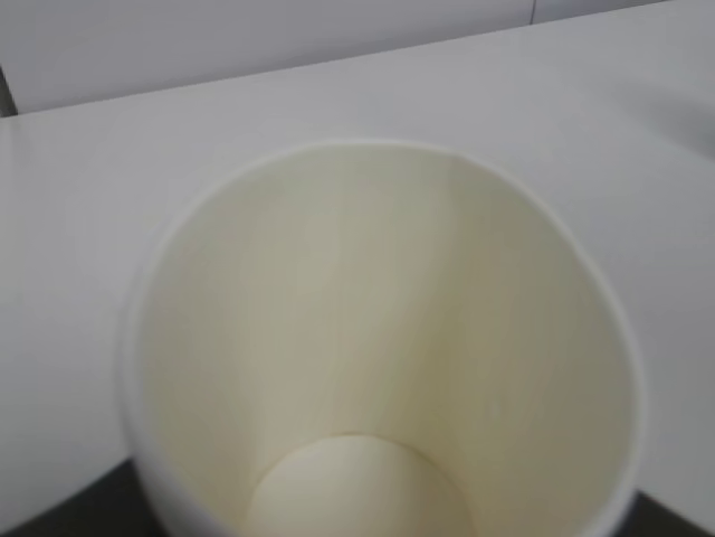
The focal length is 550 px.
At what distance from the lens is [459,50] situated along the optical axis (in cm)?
41.0

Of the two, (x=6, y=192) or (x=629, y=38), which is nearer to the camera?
(x=6, y=192)

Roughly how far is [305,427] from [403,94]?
0.815 feet

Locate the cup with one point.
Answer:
(380,336)

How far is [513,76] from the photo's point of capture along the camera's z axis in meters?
0.374

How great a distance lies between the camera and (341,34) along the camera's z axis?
15.54 inches

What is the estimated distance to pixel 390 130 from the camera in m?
0.307

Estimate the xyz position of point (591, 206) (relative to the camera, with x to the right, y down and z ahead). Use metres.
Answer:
(0.107, -0.020, 0.252)

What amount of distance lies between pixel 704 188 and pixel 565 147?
0.222 feet

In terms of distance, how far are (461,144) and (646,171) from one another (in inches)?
3.62

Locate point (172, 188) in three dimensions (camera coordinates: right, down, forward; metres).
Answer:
(-0.086, -0.029, 0.256)

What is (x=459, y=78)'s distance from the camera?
14.57 inches

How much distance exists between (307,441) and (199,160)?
0.557 ft

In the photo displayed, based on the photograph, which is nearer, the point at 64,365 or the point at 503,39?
the point at 64,365

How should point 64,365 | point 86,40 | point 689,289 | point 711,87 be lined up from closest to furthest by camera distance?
point 64,365, point 689,289, point 86,40, point 711,87

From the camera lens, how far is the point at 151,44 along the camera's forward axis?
13.21 inches

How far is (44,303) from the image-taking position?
19.6 cm

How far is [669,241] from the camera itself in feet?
0.762
